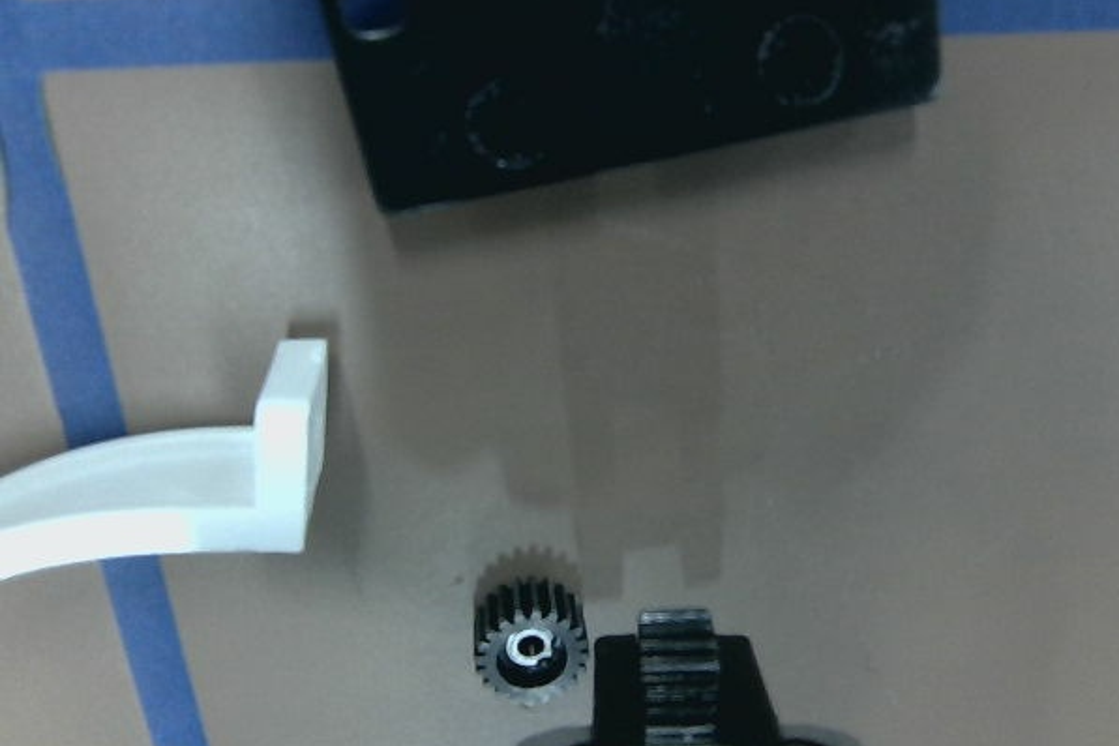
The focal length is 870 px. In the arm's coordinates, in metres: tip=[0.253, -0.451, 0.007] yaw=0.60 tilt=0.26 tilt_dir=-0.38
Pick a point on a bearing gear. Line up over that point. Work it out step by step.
Bearing gear: at (531, 632)
Where the gripper would land: (672, 690)
Gap right in the image ≈ -0.025 m
Gap up in the image ≈ 0.010 m
Image right, in the arm's axes = (cos(yaw), sin(yaw)) = (cos(0.60), sin(0.60)) = (0.825, 0.565)
Image up, in the arm's axes = (-sin(yaw), cos(yaw)) = (-0.565, 0.825)
Move = gap right × image right + gap up × image up = -0.025 × (0.825, 0.565) + 0.010 × (-0.565, 0.825) = (-0.026, -0.006) m
Goal = tip + move = (0.253, -0.451) + (-0.026, -0.006) = (0.227, -0.457) m
Distance to move = √((-0.026)² + (-0.006)²) = 0.027 m
Already lined up (within 0.02 m)? 0.027 ≥ 0.02, so no
